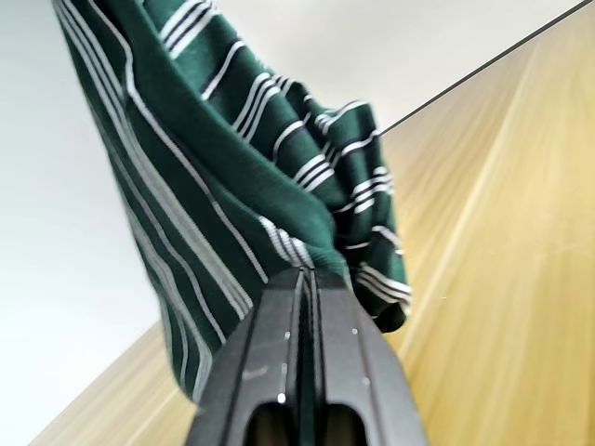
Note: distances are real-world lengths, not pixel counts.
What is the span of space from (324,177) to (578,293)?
5.18 inches

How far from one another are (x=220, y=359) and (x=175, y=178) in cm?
7.0

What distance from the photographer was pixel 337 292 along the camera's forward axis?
7.6cm

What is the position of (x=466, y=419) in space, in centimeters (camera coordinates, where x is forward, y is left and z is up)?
(11.9, -7.0, -7.5)

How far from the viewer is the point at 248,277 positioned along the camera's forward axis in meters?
0.108

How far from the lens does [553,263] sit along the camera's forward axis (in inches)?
5.89

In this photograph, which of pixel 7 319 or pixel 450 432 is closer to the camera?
pixel 450 432

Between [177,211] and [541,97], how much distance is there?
39.7 centimetres

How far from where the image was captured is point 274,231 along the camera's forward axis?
9.5 centimetres

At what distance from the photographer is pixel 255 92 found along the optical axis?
105 mm

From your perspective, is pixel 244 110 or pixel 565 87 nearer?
pixel 244 110

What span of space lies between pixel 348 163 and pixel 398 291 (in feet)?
0.174

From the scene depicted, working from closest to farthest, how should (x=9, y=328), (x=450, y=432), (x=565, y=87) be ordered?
(x=450, y=432) → (x=565, y=87) → (x=9, y=328)

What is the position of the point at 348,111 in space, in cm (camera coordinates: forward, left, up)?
(11.1, -1.9, 5.1)

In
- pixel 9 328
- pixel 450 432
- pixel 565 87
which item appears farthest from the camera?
pixel 9 328

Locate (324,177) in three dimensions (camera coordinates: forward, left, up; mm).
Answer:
(107, -9, 25)

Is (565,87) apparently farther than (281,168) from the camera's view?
Yes

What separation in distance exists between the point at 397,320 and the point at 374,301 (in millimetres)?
15

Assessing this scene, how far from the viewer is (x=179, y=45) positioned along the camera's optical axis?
3.77 inches

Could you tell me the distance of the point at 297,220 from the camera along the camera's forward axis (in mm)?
96

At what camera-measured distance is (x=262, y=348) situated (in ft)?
0.201

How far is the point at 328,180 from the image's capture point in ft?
0.351

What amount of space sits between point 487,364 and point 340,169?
11.4 centimetres
